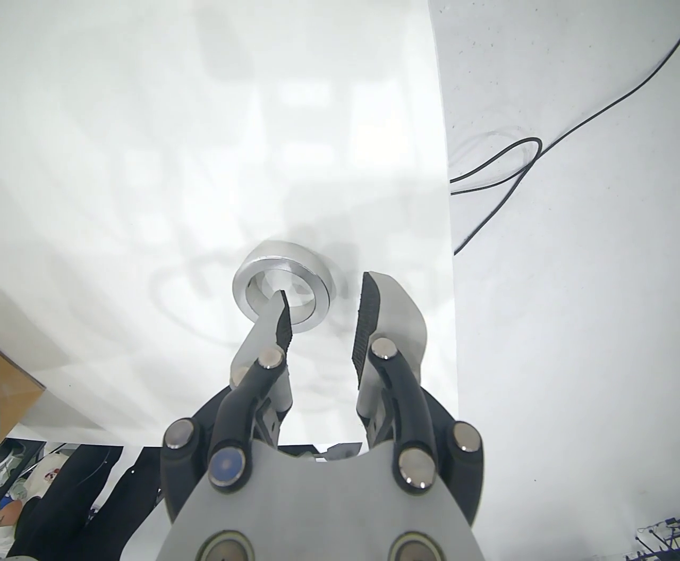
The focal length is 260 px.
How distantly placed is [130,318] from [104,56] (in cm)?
15.2

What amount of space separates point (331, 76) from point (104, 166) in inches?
4.25

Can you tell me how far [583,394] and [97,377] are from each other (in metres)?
1.560

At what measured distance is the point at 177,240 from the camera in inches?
5.19

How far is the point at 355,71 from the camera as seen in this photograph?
8.3 cm

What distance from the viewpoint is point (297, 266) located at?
0.119m

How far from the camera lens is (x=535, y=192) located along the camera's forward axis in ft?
2.010

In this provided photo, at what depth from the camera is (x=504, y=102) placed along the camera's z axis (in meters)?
0.508

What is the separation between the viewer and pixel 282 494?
0.054 metres

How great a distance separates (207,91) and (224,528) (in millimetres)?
129

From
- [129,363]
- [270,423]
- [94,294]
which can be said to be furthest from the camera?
[129,363]

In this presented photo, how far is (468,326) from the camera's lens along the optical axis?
34.89 inches

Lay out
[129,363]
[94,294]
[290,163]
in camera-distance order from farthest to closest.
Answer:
[129,363] → [94,294] → [290,163]

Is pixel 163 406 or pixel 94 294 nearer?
pixel 94 294

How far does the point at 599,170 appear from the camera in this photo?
560 mm

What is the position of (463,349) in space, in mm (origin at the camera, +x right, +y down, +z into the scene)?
(499, 243, 946)

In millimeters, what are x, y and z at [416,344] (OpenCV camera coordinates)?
(31, 22, 92)

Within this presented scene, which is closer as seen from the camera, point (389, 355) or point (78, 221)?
point (389, 355)

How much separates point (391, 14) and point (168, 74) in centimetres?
8.1

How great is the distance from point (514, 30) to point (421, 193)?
2.151 feet

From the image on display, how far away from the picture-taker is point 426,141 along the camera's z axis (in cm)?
9.4

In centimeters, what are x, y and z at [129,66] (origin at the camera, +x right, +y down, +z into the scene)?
(-7.4, -8.2, 8.7)
